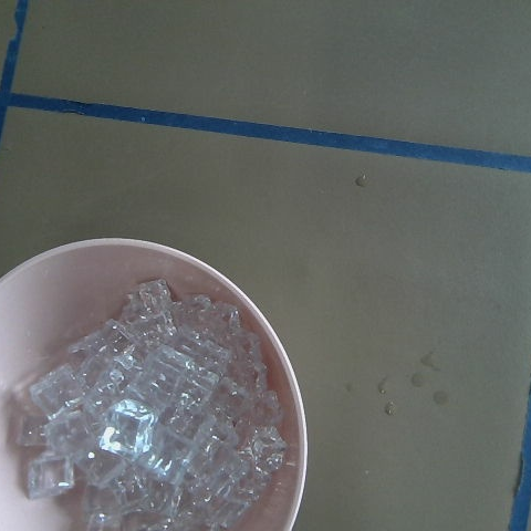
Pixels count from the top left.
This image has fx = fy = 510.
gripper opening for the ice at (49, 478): 27 millimeters
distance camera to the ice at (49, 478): 314 millimeters
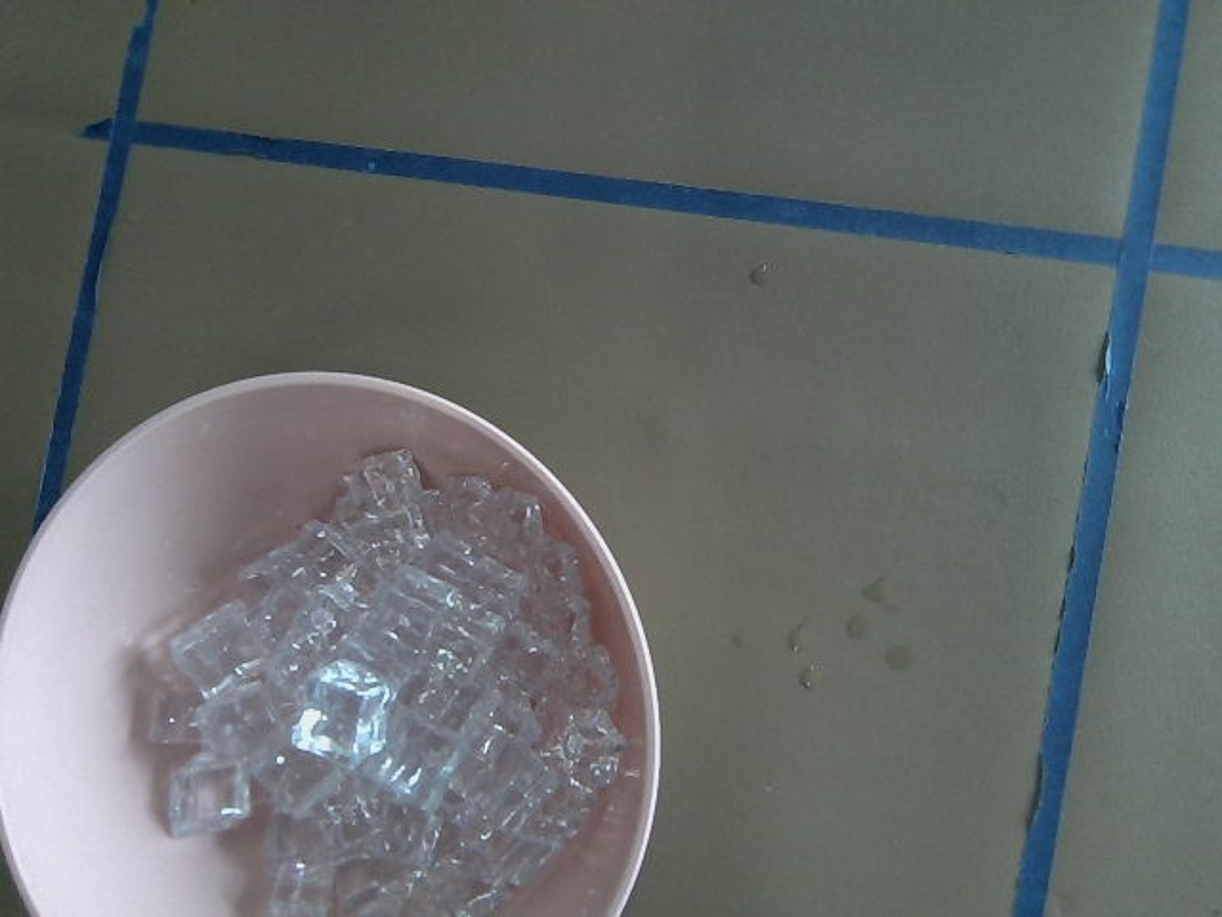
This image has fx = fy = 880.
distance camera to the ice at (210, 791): 308 millimeters
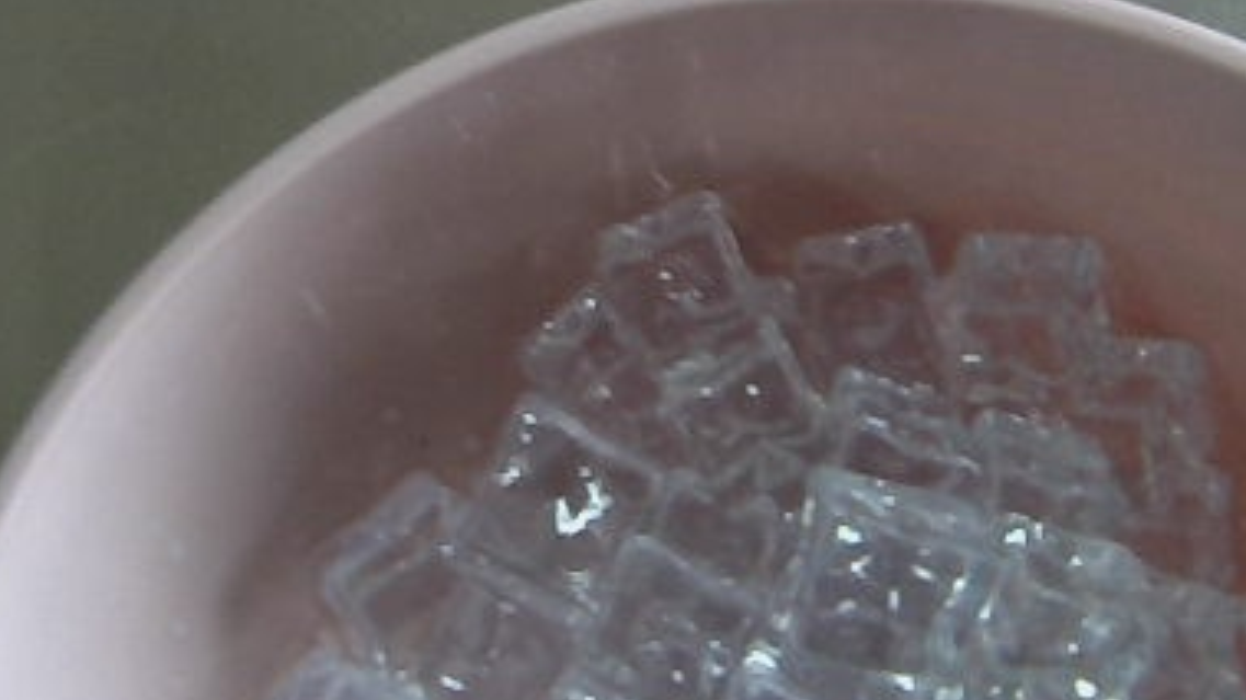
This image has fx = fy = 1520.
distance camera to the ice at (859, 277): 218 millimeters
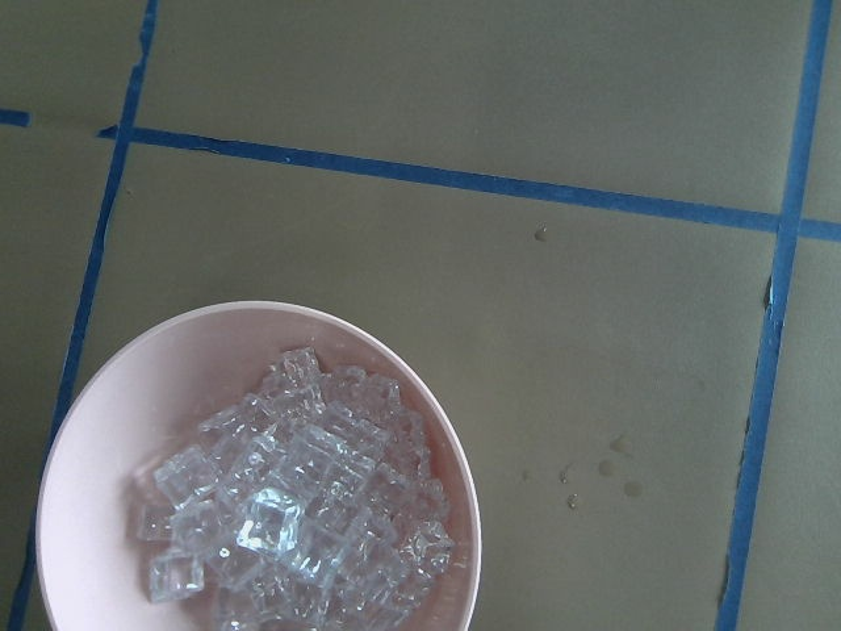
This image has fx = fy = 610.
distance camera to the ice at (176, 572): 320 millimeters
